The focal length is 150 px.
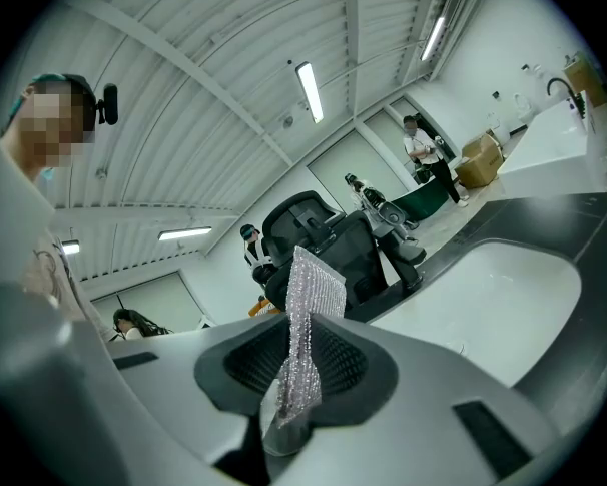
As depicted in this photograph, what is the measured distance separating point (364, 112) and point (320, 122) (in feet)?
4.53

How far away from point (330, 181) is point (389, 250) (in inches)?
137.81

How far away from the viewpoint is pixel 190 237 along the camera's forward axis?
130.27 inches

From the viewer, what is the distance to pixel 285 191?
3660 millimetres

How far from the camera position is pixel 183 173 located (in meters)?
1.77

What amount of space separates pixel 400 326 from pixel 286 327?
33.4 centimetres

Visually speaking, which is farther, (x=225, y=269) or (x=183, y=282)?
(x=225, y=269)

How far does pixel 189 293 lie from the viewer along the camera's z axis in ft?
11.31

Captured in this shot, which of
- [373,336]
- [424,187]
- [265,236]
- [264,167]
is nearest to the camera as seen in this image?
[373,336]

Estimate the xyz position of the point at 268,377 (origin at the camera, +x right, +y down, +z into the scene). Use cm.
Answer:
(-2.3, 9.0, 8.0)

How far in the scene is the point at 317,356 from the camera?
9.8 cm

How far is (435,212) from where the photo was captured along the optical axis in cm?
235.1

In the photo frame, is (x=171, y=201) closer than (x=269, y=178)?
Yes

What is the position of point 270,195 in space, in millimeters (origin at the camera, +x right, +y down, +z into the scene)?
(-838, -1211, 3740)

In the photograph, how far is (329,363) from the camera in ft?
0.27

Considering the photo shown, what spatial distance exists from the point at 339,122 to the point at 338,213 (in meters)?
3.67

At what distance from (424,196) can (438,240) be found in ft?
4.14

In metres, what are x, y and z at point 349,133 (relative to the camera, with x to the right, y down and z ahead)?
(1.149, -2.745, 3.222)

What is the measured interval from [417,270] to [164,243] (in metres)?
4.08

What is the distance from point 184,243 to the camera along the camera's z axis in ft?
10.55

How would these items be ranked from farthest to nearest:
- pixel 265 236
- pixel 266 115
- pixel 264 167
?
pixel 264 167, pixel 266 115, pixel 265 236

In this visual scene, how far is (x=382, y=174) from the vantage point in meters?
3.24
